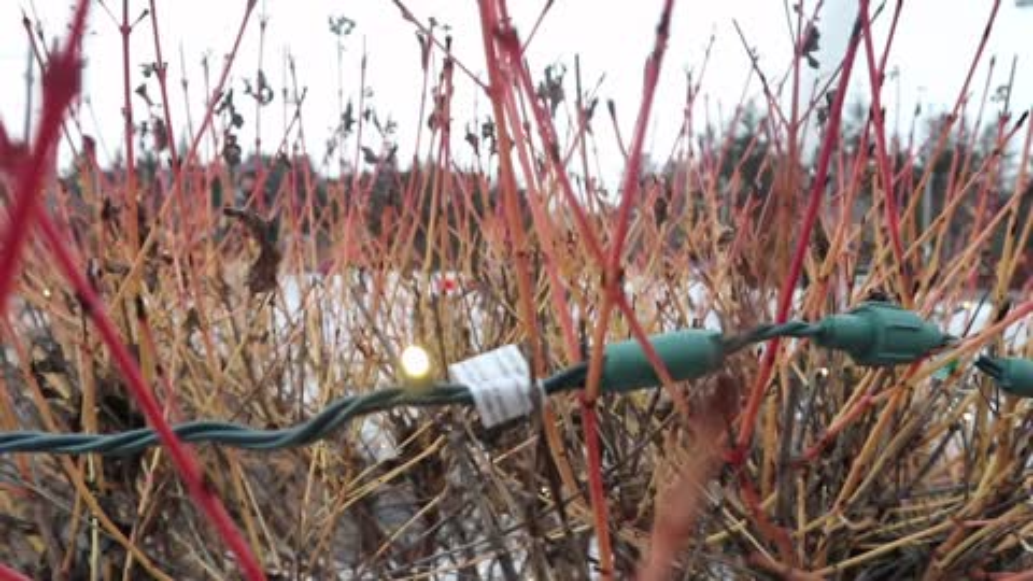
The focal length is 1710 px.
**Determine the distance from point (814,478) to the green plastic connector at pixel (881,334).**
17.3 centimeters

**quick q: the green plastic connector at pixel (881,334) under 45 centimeters from the cam?**
No

**Which of point (836,440) and point (629,371) is at the front, depth-wise?**
Point (629,371)

**Please estimate how far point (836,440) lies from point (1014,442).**
8.1 centimeters

**How far from the camera would you say point (814,478) is?**
77.9 centimeters

**what is distance of point (1014,442) to the camera**
78.7 centimeters

